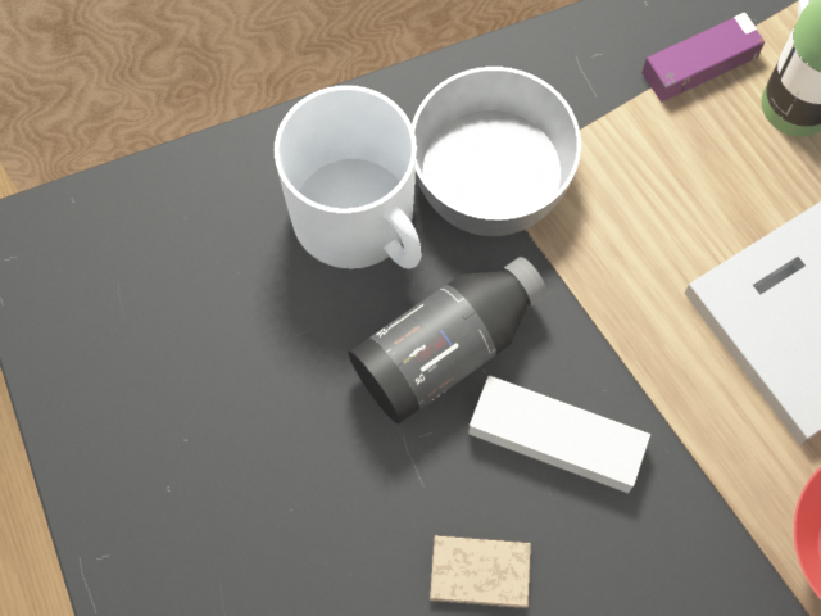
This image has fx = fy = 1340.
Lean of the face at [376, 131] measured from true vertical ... 1°
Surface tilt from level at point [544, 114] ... 78°
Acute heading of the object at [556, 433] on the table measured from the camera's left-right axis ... 21°
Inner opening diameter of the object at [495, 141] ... 0.11 m
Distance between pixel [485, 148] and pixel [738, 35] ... 0.19 m
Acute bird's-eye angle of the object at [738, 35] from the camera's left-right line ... 27°
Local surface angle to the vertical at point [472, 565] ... 90°
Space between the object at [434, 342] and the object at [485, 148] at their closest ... 0.02 m
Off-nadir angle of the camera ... 20°
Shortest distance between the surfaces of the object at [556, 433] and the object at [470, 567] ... 0.05 m
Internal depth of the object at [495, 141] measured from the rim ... 0.04 m
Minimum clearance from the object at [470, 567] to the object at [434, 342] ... 0.07 m
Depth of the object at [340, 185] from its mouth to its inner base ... 0.09 m
